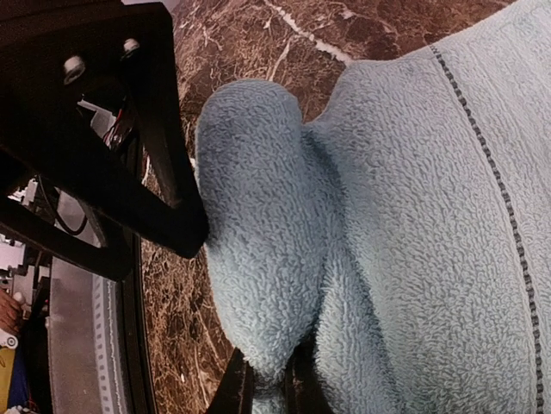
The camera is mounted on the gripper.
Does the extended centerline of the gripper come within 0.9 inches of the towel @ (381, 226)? no
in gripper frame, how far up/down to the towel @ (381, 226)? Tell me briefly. The gripper should go 1.8 inches up.
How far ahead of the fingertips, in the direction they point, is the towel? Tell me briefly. About 0.5 inches.
